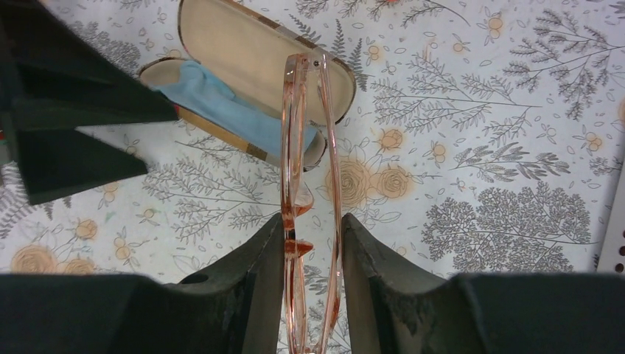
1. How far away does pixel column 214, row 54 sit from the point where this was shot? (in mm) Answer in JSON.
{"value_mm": 282}
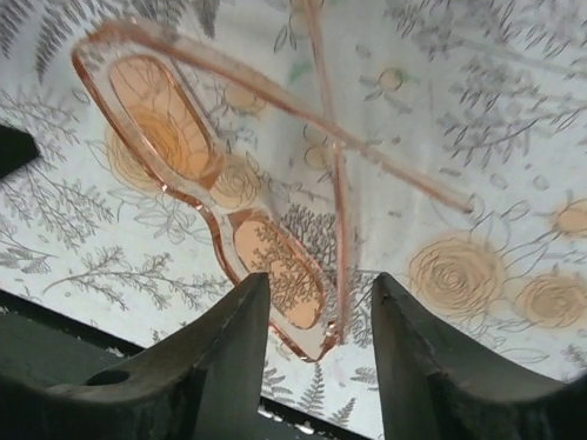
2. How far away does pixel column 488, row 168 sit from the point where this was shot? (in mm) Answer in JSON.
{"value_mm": 192}
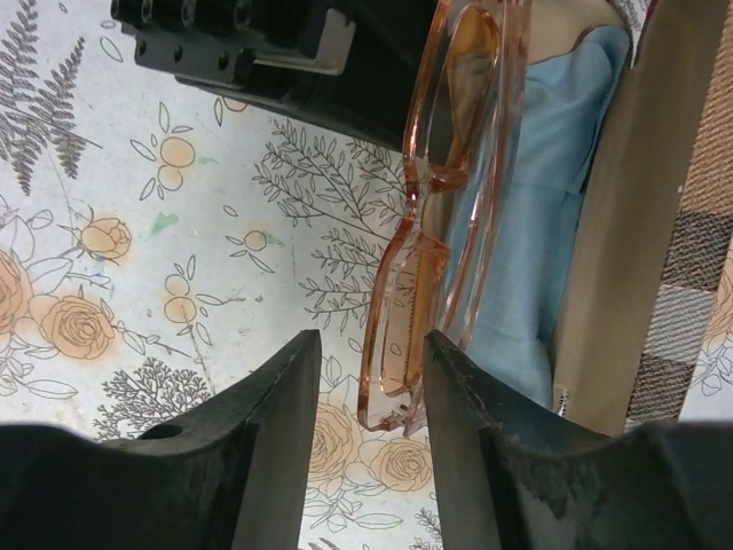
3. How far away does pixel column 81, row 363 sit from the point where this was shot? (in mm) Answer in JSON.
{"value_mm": 203}
